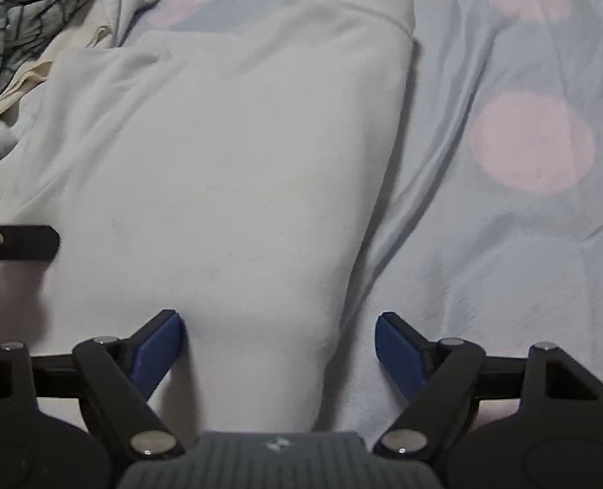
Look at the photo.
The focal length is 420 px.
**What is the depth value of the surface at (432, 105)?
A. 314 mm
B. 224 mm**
B

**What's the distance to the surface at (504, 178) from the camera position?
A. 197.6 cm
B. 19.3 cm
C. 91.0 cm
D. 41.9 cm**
B

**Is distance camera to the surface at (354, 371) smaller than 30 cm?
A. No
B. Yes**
B

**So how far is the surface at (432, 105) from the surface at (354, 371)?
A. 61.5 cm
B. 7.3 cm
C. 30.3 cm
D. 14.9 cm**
D

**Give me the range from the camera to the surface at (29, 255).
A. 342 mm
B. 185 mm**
B

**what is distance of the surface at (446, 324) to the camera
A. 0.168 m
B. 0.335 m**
A

